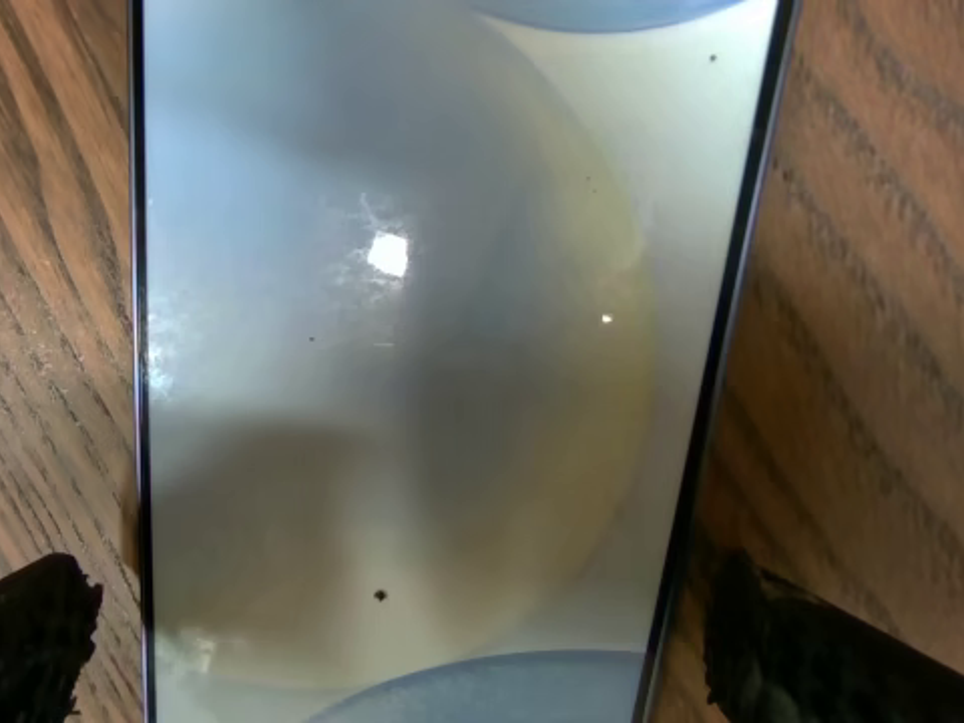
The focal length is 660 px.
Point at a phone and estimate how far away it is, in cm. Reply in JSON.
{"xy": [448, 179], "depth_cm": 8.1}
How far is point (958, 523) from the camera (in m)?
0.091
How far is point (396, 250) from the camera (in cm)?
8.3
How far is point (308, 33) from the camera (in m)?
0.078
